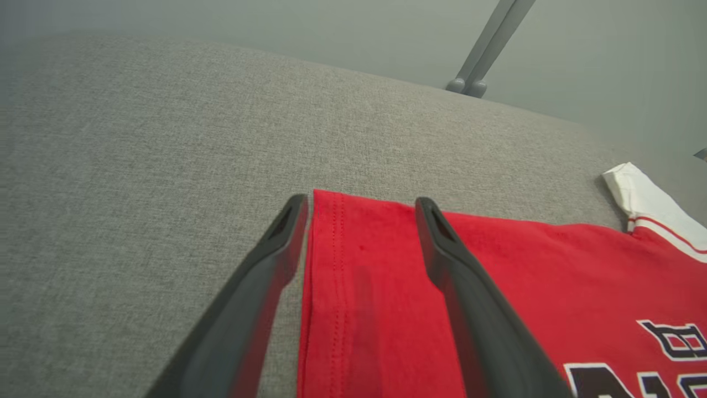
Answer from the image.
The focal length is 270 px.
which is deeper pixel (x=126, y=269) or pixel (x=474, y=239) Pixel (x=474, y=239).
Depth estimate for pixel (x=585, y=107), please. Approximately 26.1 in.
how far is pixel (x=596, y=163) from pixel (x=396, y=333) in real life Approximately 11.2 in.
What's the depth of pixel (x=596, y=163) in this frame? Approximately 10.6 in.
